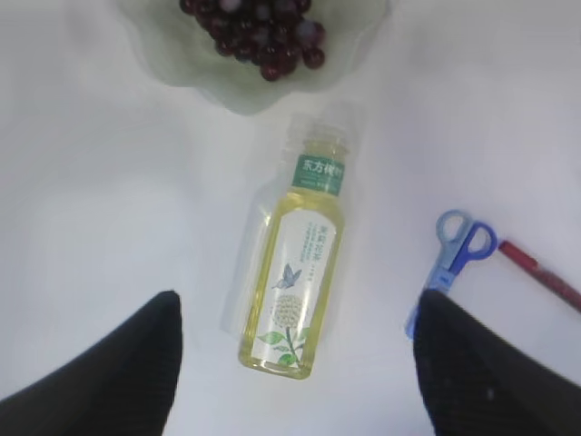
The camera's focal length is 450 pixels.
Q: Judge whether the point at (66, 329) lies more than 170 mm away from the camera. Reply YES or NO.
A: YES
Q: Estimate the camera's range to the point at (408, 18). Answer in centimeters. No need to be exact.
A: Looks like 42 cm.
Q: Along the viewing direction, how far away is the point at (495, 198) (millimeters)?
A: Roughly 411 mm from the viewpoint.
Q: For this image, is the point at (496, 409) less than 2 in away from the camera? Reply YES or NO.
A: NO
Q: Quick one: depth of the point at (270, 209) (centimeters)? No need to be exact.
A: The point at (270, 209) sits about 40 cm away.
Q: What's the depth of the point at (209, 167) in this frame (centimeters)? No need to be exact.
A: Maybe 40 cm.
